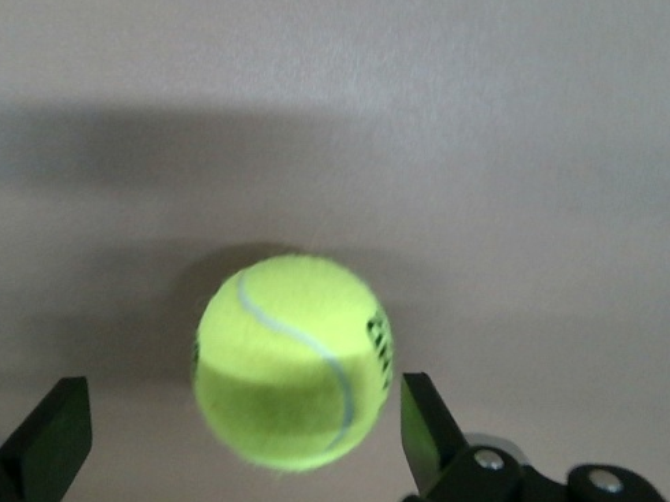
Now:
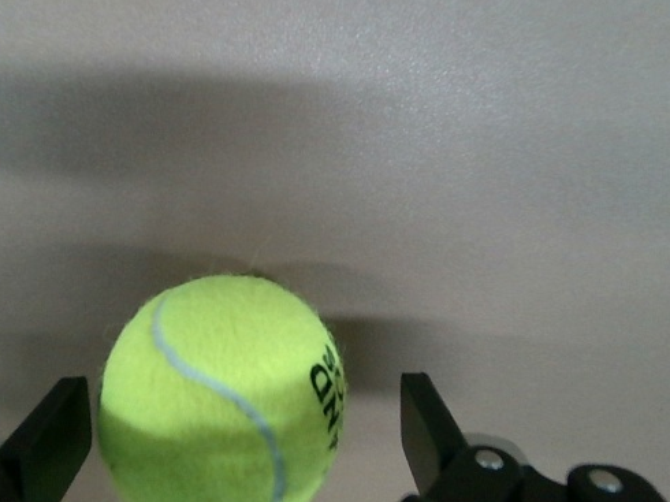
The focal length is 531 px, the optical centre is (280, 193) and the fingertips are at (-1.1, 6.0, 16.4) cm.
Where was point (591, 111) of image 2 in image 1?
[580, 112]
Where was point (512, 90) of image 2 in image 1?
[514, 98]
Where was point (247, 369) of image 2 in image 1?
[319, 321]
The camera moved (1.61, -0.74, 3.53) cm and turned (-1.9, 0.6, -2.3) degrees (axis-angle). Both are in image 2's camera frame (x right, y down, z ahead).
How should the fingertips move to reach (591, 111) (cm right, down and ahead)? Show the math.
Same point in image 1: (580, 112)
Lens distortion: small, but the point shifts too little to triangulate reliably
Estimated depth: about 16.5 cm
Right of the camera = (x - centre x) * depth / focal length = (591 - 280) * 16.5 / 531 = 9.7 cm
Down from the camera = (y - centre y) * depth / focal length = (111 - 193) * 16.5 / 531 = -2.5 cm
From the fingertips = (right, down, depth) - fingertips = (9.7, -2.5, 16.5) - (-1.1, 6.0, 16.4) = (10.8, -8.5, 0.1) cm
Is that point where the fingertips would close? no
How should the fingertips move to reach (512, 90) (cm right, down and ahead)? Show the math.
Same point in image 1: (514, 98)
Lens distortion: small
With the camera's turn undone = (514, 98) rotated by (1.9, -0.6, 2.3) degrees = (513, 90)
Disparity in x = 513 - 512 = 1 px, too small to triangulate
Estimated depth: about 16.4 cm
Right of the camera = (x - centre x) * depth / focal length = (512 - 280) * 16.4 / 531 = 7.2 cm
Down from the camera = (y - centre y) * depth / focal length = (90 - 193) * 16.4 / 531 = -3.2 cm
From the fingertips = (right, down, depth) - fingertips = (7.2, -3.2, 16.4) - (-1.1, 6.0, 16.4) = (8.3, -9.2, 0.0) cm
Is that point where the fingertips would close? no
